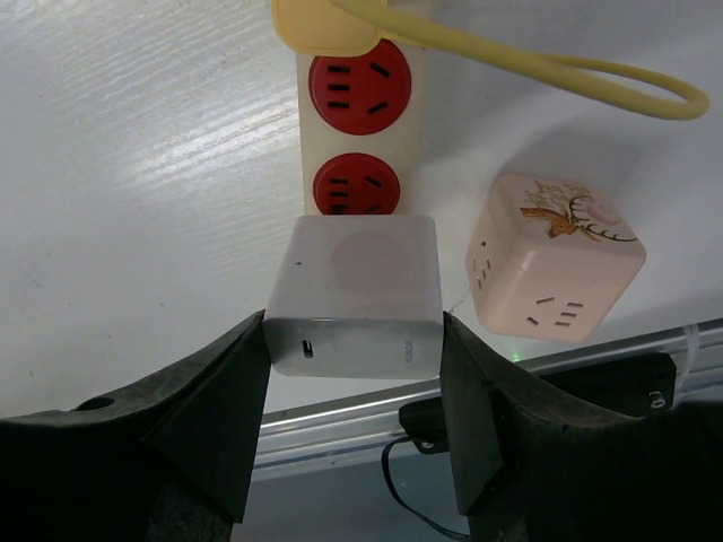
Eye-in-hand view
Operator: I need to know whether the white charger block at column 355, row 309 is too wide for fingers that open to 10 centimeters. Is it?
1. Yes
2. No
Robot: 2. No
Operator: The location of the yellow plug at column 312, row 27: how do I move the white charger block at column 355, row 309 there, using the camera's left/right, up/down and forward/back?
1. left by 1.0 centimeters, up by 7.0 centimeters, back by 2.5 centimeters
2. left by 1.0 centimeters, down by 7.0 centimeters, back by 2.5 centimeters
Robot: 1. left by 1.0 centimeters, up by 7.0 centimeters, back by 2.5 centimeters
